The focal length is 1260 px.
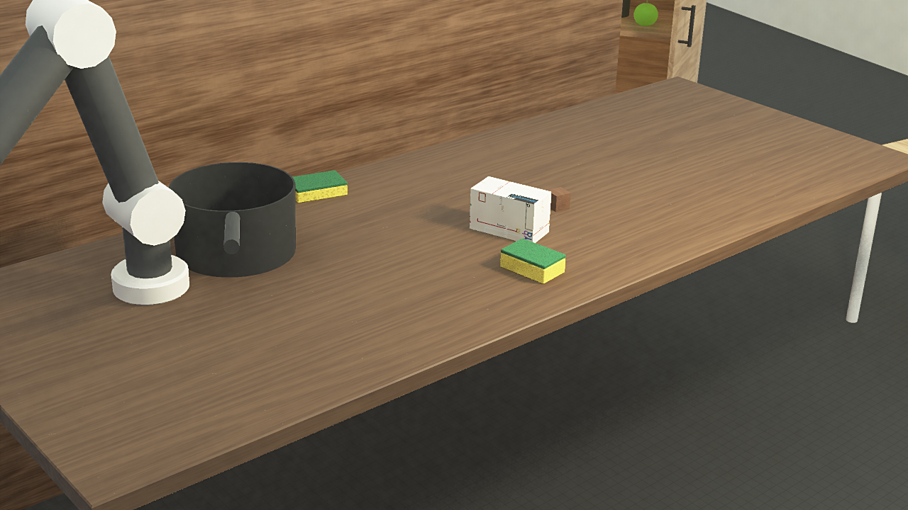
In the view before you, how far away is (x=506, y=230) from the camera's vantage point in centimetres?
211.9

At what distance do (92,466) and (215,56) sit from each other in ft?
3.360

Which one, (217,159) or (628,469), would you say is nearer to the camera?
(217,159)

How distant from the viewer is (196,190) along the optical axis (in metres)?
2.087

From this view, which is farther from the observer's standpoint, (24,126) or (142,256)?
(142,256)

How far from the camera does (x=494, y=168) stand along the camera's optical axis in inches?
94.50

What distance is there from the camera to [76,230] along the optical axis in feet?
7.484

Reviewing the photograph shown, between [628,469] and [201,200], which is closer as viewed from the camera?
[201,200]

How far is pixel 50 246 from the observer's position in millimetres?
2258

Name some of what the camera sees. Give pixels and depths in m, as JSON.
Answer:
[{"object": "box", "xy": [509, 210], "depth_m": 2.100}, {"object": "sponge", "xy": [533, 261], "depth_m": 1.980}]

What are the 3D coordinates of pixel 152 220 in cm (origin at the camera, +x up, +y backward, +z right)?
(5.0, -183.9, -44.0)

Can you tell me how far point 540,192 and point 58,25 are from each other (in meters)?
0.835

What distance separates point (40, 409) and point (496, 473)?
1.141 meters

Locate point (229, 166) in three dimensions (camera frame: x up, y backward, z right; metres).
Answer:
(0.147, -2.100, -0.374)

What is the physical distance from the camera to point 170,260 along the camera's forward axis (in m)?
1.916

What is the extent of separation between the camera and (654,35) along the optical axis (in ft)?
11.841

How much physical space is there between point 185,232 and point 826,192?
1.172 meters

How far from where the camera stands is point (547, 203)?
2116mm
